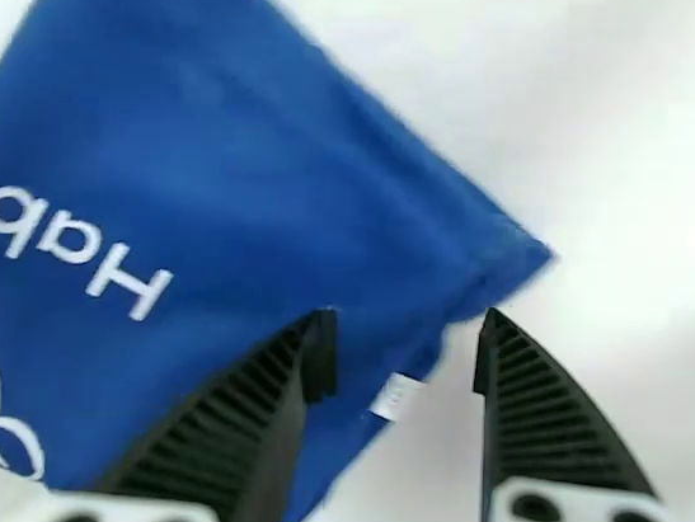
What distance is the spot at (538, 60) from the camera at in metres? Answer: Around 0.149 m
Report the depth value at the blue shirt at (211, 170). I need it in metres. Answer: Around 0.145 m
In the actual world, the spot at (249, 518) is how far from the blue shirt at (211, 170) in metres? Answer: Around 0.089 m
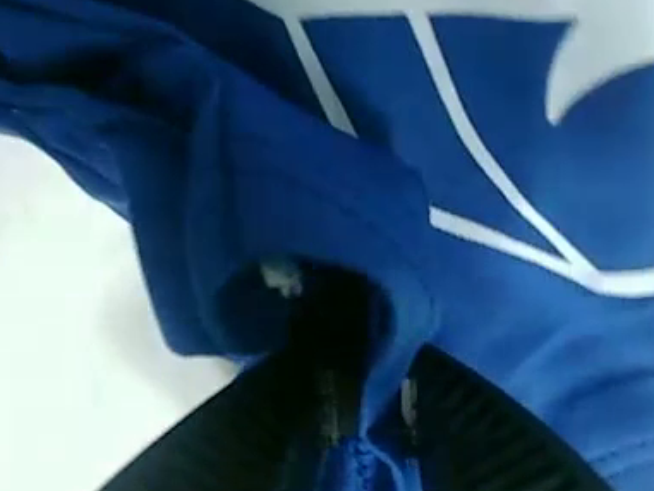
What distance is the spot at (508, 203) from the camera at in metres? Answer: Around 0.141 m
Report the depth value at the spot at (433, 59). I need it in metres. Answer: Around 0.135 m
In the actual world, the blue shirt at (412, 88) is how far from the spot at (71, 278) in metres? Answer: Around 0.090 m
